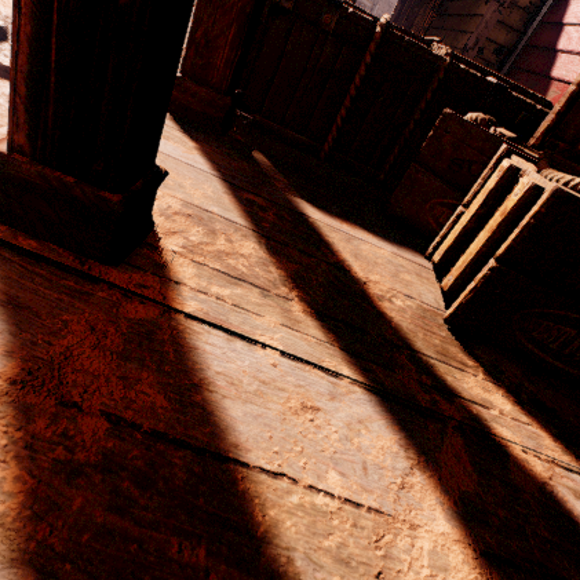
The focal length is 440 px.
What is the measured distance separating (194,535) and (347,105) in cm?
286

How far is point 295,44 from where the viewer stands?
2938 mm

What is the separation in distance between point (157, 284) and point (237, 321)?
0.24 metres

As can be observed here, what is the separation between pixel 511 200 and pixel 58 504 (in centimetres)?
175

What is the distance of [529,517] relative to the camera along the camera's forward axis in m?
1.08

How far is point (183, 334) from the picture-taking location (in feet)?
3.58

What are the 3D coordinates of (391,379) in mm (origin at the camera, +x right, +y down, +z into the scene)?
(300, 274, 1321)

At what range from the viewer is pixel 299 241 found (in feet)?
6.15

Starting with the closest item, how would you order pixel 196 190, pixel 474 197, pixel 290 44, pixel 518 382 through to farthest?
pixel 518 382
pixel 196 190
pixel 474 197
pixel 290 44

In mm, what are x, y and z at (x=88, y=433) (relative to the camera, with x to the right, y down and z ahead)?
(-370, 264, 756)

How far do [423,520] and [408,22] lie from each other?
13899 millimetres

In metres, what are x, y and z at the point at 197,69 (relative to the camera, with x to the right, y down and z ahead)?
(-0.51, -1.16, 2.48)

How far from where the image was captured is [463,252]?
205 cm

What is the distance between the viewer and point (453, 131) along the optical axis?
2.47 meters

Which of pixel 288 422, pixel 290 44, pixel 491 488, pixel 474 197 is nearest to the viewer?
pixel 288 422

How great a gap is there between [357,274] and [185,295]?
85cm

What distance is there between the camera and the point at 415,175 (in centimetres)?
261

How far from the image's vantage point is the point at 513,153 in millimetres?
2073

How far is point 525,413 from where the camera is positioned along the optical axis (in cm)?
152

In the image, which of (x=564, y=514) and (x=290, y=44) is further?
(x=290, y=44)

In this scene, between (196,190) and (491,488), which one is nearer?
(491,488)

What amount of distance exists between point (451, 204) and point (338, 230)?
0.79m

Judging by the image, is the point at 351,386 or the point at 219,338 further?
the point at 351,386
